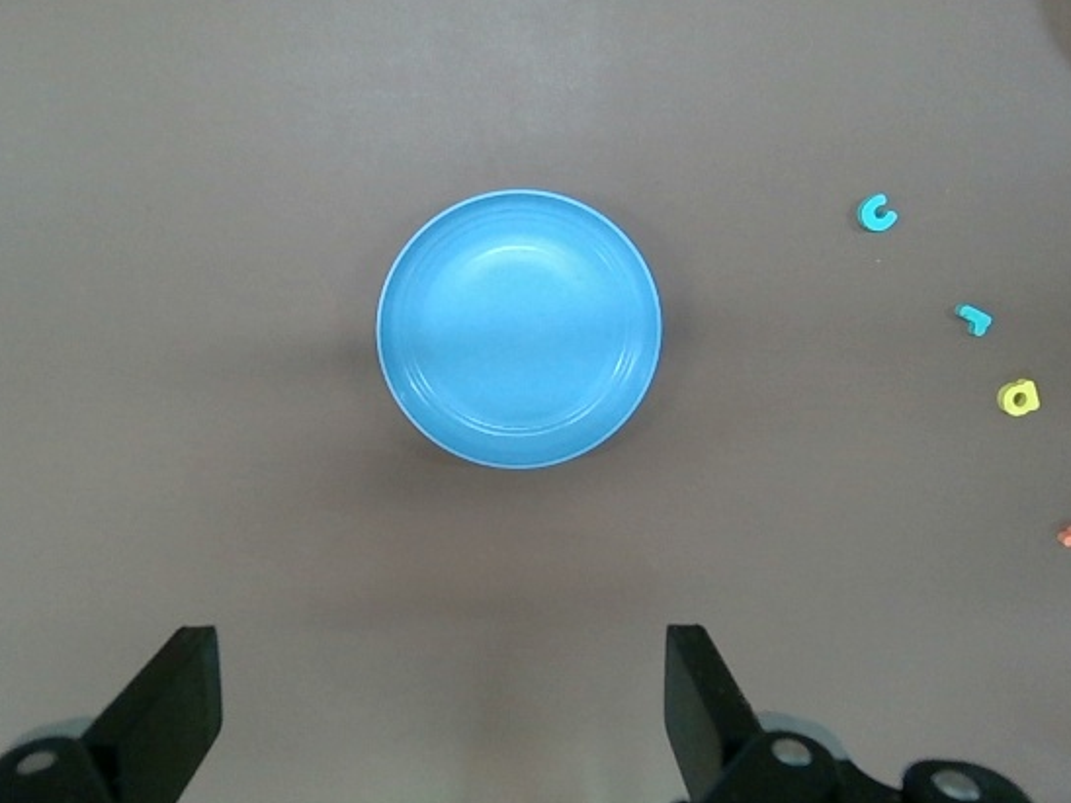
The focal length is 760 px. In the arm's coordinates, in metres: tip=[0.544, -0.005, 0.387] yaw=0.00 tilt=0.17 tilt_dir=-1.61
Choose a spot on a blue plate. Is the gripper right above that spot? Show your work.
Blue plate: at (518, 307)
Spot straight below the gripper: (480, 302)
Error right in the image ≈ 0.027 m
Error up in the image ≈ -0.004 m
Image right, in the arm's axes = (cos(yaw), sin(yaw)) = (cos(0.00), sin(0.00)) = (1.000, 0.000)
Image up, in the arm's axes = (-sin(yaw), cos(yaw)) = (0.000, 1.000)
Move = error right · image right + error up · image up = 0.027 · (1.000, 0.000) + (-0.004) · (0.000, 1.000) = (0.027, -0.004) m
New position = tip + move = (0.544, -0.005) + (0.027, -0.004) = (0.571, -0.009) m
Length of the move = √(0.027² + (-0.004)²) = 0.027 m
Lined up (within 0.02 m)? 0.027 ≥ 0.02, so no
